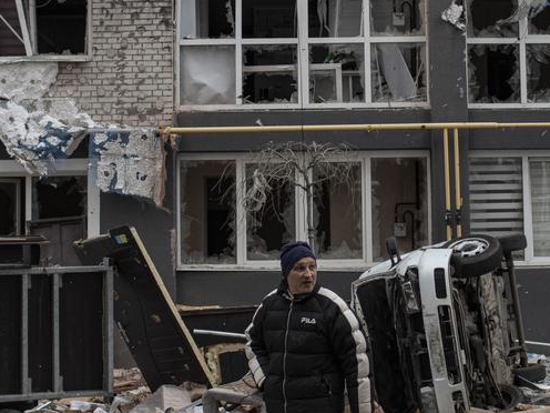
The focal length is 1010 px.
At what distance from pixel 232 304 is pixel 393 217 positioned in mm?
2461

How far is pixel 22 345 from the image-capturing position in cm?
892

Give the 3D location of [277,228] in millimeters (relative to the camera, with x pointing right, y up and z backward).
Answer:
(35, -284, -13390)

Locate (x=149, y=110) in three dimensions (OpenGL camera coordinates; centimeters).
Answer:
(-162, 123, -1286)

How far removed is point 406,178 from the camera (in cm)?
1354

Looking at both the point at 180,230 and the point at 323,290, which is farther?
the point at 180,230

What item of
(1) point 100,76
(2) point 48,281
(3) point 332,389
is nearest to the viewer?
(3) point 332,389

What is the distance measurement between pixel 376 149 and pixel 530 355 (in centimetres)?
320

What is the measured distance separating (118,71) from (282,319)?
840 centimetres

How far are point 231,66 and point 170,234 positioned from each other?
2.37 metres

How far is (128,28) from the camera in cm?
1291

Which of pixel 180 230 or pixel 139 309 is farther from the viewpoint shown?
pixel 180 230

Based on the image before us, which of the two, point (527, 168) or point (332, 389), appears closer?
point (332, 389)

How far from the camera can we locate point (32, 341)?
9025 millimetres

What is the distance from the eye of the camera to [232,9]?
44.0 feet

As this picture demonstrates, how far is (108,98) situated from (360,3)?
3597mm

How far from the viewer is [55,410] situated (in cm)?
878

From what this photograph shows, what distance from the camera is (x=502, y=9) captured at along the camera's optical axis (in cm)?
1408

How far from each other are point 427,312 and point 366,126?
5356 mm

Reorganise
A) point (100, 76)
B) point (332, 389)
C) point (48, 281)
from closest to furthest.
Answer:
1. point (332, 389)
2. point (48, 281)
3. point (100, 76)

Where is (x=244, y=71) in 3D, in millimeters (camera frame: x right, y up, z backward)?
(-404, 1782, -13218)

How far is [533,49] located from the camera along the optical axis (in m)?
13.6

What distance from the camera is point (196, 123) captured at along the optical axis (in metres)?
12.9
